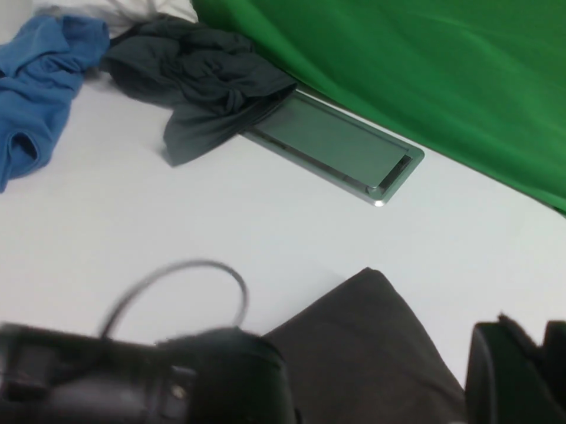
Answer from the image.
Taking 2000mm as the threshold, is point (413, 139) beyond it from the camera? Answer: no
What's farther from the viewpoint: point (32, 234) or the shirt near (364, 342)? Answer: Point (32, 234) is further.
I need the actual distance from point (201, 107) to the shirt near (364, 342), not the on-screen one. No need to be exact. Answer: About 392mm apart.
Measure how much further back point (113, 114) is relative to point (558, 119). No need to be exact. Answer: Something like 197mm.
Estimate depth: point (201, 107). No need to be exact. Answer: Looks like 729mm.
